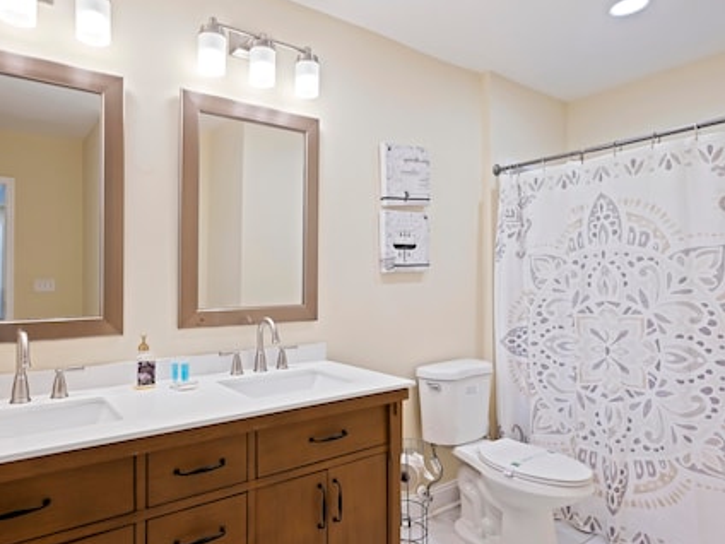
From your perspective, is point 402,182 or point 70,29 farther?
point 402,182

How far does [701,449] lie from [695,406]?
176 millimetres

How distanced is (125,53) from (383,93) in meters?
1.23

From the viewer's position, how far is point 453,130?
2.82 metres

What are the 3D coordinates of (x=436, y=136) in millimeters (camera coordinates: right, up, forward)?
(380, 719, 2724)

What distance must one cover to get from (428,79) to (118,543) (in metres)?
2.48

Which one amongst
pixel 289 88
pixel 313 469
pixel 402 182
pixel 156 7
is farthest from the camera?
pixel 402 182

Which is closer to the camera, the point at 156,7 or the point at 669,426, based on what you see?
the point at 156,7

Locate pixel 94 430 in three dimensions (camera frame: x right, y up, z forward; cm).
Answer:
(-64, -38, 110)

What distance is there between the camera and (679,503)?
7.29ft

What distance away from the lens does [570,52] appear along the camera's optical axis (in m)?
2.77

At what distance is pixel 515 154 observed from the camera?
3112 millimetres

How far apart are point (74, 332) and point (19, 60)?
2.85 ft

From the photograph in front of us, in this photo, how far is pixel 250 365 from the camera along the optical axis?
6.37 ft

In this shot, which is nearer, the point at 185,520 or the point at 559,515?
the point at 185,520

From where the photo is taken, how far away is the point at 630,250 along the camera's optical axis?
7.79 ft

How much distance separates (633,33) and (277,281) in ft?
6.91

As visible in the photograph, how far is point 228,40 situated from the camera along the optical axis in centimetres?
193

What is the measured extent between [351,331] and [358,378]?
0.52 m

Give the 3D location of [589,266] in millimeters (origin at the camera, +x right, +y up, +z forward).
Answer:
(1078, 22, 2509)

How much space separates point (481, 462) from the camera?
7.47ft

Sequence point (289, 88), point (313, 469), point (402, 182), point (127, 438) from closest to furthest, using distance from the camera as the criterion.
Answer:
point (127, 438), point (313, 469), point (289, 88), point (402, 182)

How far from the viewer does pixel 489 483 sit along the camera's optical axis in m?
2.24
